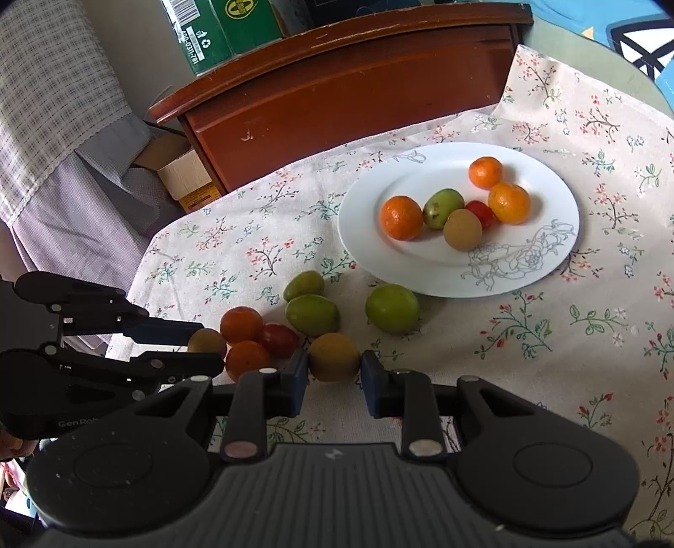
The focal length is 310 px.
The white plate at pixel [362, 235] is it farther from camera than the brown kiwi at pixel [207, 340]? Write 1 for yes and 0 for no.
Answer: 1
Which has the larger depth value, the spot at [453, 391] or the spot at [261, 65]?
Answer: the spot at [261, 65]
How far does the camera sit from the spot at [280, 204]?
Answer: 345 millimeters
